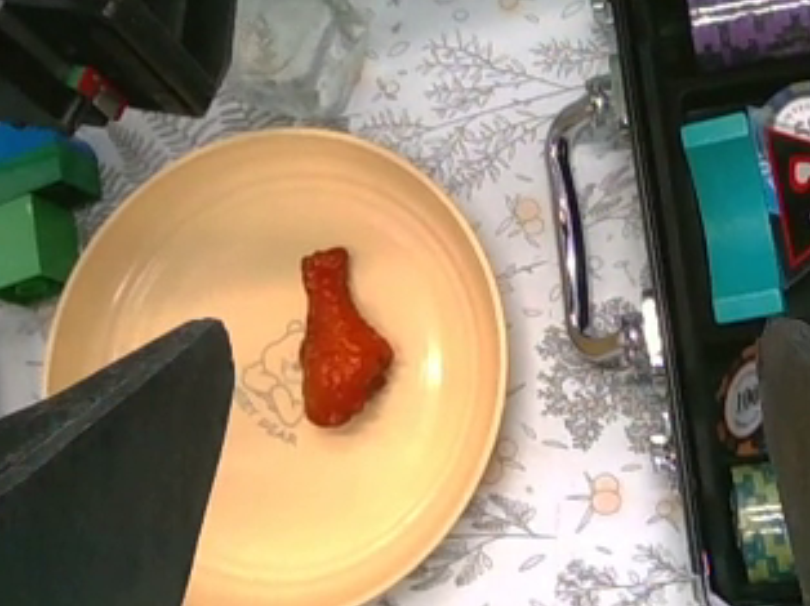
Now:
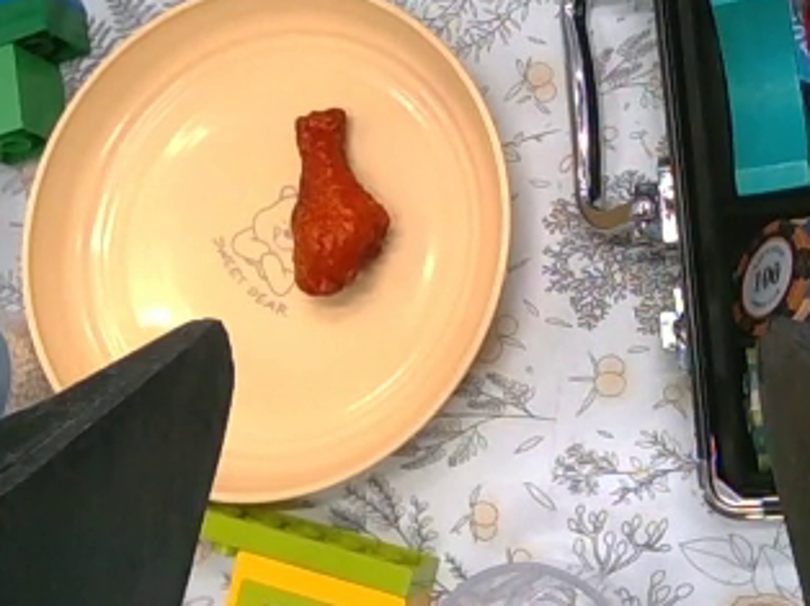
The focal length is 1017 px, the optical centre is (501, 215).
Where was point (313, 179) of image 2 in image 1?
[320, 316]
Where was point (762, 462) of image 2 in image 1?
[751, 574]
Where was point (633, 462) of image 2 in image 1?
[631, 576]
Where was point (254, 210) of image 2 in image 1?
[262, 344]
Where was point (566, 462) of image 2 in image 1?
[567, 579]
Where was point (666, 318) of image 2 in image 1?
[656, 440]
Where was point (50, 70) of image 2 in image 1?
[65, 217]
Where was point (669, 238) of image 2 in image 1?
[655, 362]
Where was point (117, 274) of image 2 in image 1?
hidden
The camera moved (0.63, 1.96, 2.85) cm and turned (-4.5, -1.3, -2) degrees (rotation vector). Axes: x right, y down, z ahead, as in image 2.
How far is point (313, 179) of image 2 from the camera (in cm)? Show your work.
Same point in image 1: (320, 316)
Lens distortion: small
Corrected for the turn = (320, 316) rotated by (4.5, 1.3, 2) degrees = (342, 230)
Disparity in y = 230 - 179 = 51 px
Pixels from centre = 230 - 215 = 15 px
Depth = (focal length * move down - pixels from centre * move ahead) / disparity = (1017 * 1.96 - 15 * 2.85) / 51 = (1993.32 - 42.75) / 51 = 1950.57 / 51 = 38.2 cm
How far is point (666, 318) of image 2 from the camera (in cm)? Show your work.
Same point in image 1: (656, 440)
Lens distortion: small
Corrected for the turn = (656, 440) rotated by (4.5, 1.3, 2) degrees = (671, 364)
Disparity in y = 364 - 318 = 46 px
Pixels from centre = 364 - 215 = 149 px
Depth = (focal length * move down - pixels from centre * move ahead) / disparity = (1017 * 1.96 - 149 * 2.85) / 46 = (1993.32 - 424.65) / 46 = 1568.67 / 46 = 34.1 cm
